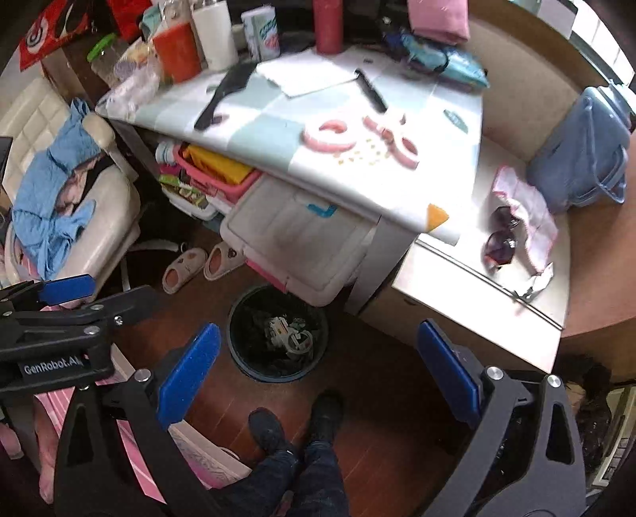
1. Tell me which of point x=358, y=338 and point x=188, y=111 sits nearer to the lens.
point x=188, y=111
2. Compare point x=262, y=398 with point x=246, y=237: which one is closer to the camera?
point x=246, y=237
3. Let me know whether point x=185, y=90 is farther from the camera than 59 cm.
no
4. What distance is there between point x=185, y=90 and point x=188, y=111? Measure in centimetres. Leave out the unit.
10.7
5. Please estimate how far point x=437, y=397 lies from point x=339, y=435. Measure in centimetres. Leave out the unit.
40.6
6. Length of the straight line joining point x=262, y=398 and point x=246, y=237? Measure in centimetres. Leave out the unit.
67.0
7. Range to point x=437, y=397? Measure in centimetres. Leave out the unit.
77.4
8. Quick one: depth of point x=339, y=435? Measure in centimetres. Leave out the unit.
73.9
